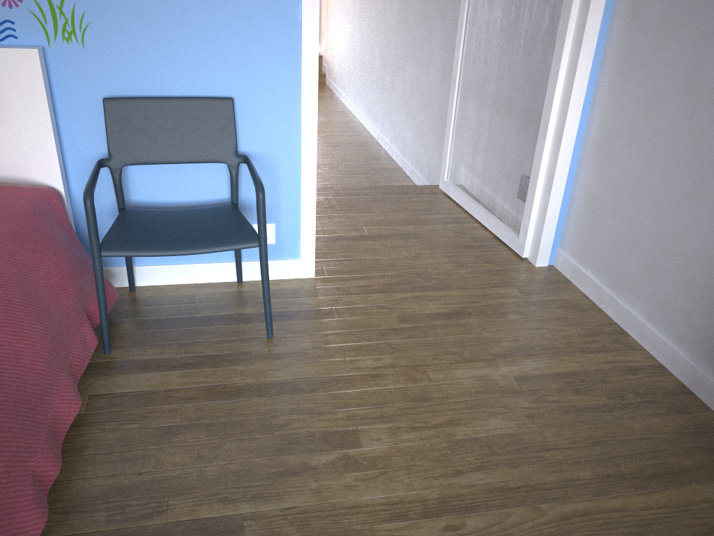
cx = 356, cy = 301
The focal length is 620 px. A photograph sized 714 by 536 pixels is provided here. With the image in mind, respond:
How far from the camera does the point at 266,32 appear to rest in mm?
1934

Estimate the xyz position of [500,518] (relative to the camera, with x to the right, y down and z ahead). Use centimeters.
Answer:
(32, 48, 137)

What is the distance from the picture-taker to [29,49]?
5.75 ft

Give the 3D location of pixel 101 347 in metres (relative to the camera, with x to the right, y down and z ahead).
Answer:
(-0.78, 0.14, 1.89)

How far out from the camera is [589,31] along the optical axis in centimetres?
213

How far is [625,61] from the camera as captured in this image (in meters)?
2.06

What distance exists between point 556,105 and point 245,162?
3.88ft

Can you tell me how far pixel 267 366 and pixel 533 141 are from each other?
1.43 metres

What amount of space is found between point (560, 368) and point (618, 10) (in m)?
1.23

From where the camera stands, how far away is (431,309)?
2.20m

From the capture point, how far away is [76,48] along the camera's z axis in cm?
185

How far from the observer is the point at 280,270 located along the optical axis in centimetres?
233

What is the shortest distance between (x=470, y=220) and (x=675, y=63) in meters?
1.26

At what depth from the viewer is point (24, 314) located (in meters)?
1.41

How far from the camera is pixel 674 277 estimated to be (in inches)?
74.6

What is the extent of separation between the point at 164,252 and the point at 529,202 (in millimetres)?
1487

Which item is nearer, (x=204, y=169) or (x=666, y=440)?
(x=666, y=440)

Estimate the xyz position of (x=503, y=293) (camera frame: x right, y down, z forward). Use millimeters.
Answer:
(555, -32, 2333)

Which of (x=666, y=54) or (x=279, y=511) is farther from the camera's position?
(x=666, y=54)

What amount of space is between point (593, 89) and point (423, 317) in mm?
1043

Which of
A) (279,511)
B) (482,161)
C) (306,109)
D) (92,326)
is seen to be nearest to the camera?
(279,511)

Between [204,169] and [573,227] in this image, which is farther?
[573,227]

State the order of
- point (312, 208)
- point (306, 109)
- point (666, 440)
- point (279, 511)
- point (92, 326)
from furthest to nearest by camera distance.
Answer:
point (312, 208) > point (306, 109) > point (92, 326) > point (666, 440) > point (279, 511)
